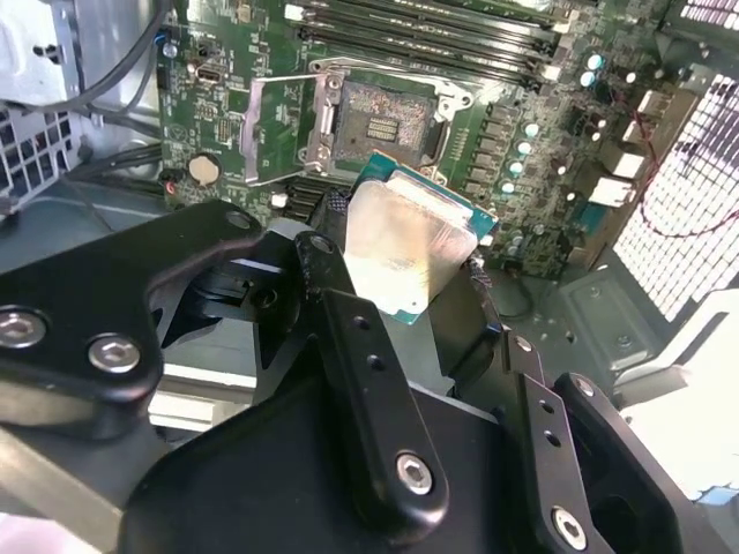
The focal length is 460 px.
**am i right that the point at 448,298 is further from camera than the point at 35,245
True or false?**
False.

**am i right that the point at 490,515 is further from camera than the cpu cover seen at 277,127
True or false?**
False.

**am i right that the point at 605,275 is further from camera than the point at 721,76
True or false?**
True.

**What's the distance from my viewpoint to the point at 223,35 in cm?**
Approx. 26.6 cm.

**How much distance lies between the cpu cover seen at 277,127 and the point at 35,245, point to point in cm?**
Approx. 16.6 cm.

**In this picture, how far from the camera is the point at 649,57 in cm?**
Approx. 26.6 cm.

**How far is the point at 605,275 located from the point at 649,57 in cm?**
Approx. 13.2 cm.

